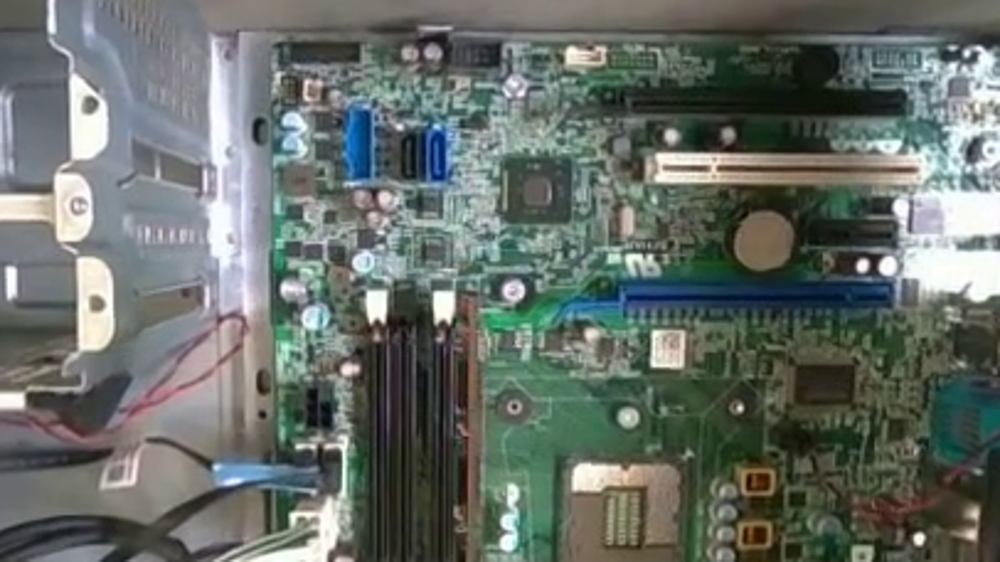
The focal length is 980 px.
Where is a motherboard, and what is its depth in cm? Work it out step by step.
Location: (616, 338)
Endpoints: (278, 396), (936, 403)
Size in the image = sqrt((936 - 278)**2 + (403 - 396)**2) = 658 px
Actual size ~ 22.4 cm
Depth = focal length * actual size / size in the image = 980 * 22.4 / 658 = 33.4 cm
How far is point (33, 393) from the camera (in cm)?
19.6
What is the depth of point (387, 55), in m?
0.31
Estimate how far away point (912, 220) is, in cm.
31.9
